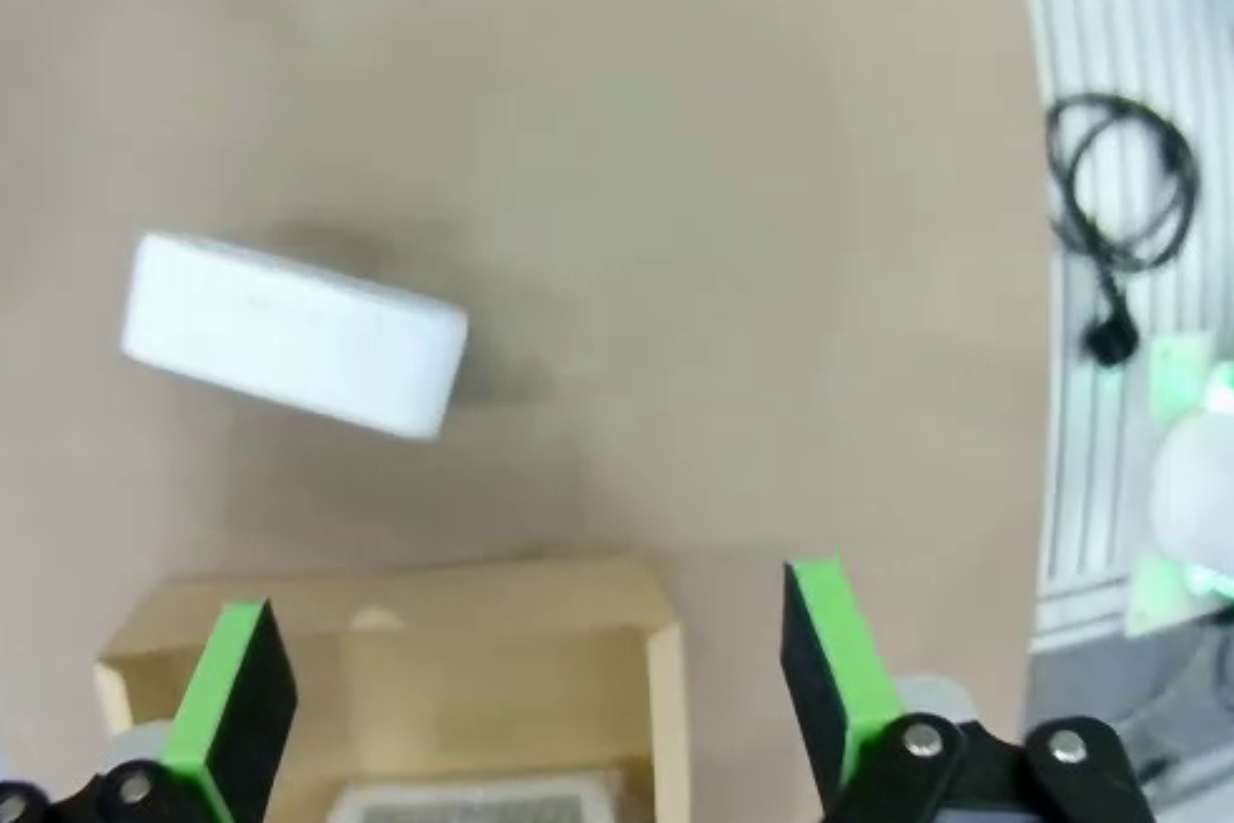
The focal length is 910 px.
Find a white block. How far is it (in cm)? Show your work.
Location: (359, 352)
Edge pixels: (132, 290), (451, 377)
Apparent span = sqrt((451 - 132)**2 + (377 - 290)**2) = 331 px
Actual span ~ 13.2 cm
Distance from the camera = focal length * actual span / apparent span = 910 * 13.2 / 331 = 36.3 cm
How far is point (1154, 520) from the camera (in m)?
0.579
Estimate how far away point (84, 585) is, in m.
0.420
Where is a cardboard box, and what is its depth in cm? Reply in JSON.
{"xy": [490, 671], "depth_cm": 43.3}
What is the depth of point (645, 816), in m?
0.412
